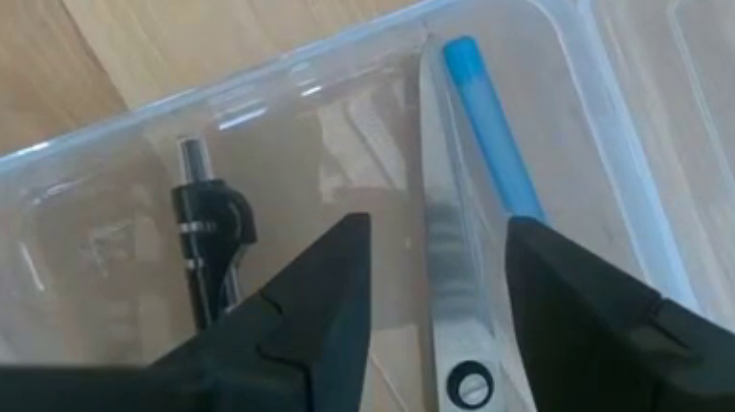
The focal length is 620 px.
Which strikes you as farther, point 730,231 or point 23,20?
point 730,231

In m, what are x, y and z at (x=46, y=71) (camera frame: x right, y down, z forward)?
(-0.068, -0.028, 0.129)

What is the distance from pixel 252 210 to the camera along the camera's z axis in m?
0.14

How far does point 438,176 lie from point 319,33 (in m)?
0.04

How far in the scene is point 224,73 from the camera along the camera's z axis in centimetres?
13.6

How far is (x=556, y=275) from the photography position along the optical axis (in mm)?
84

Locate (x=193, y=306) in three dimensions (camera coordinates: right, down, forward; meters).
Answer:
(-0.037, 0.021, 0.135)

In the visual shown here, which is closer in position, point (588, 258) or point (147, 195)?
point (588, 258)

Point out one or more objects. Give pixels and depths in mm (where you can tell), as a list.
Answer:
- scissors (459,311): 148 mm
- black pen (207,229): 133 mm
- clear supply box (62,220)
- blue pen (489,136): 147 mm

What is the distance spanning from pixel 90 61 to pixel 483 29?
0.09m

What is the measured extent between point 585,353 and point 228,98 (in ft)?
0.30

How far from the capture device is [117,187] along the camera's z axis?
134 mm

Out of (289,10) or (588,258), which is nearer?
(588,258)

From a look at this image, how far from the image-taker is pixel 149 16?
13.2 cm

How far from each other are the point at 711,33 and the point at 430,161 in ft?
0.28

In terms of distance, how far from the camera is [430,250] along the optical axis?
0.15m

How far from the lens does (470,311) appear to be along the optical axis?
0.15 metres

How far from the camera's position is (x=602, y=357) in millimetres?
72
